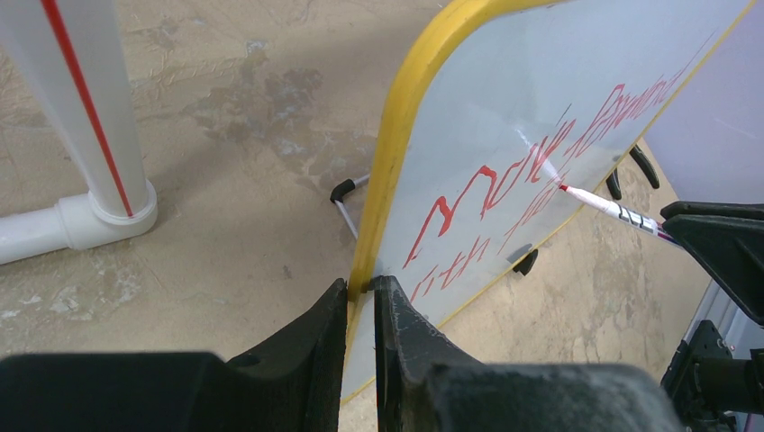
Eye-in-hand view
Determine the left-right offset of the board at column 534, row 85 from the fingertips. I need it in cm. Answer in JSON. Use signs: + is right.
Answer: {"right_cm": 5}
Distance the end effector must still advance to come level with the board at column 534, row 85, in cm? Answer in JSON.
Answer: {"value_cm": 3}
